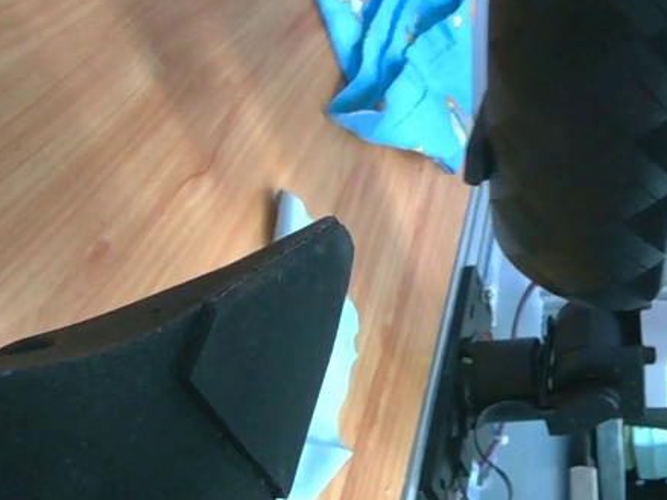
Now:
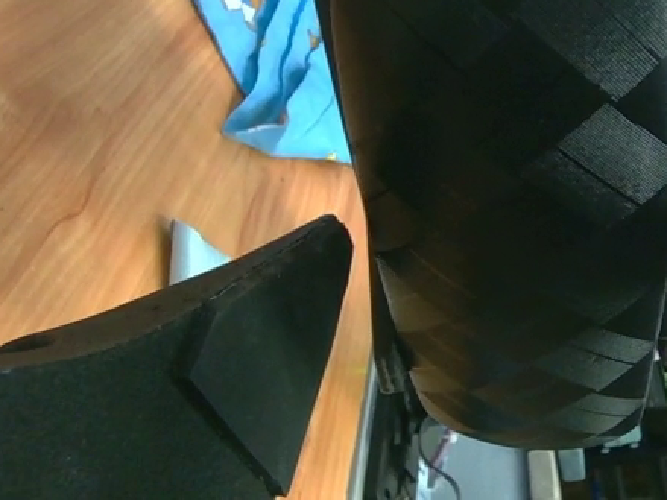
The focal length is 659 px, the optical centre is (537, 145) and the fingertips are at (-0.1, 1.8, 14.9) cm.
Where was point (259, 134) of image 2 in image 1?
[358, 119]
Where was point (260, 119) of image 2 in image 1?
[360, 104]
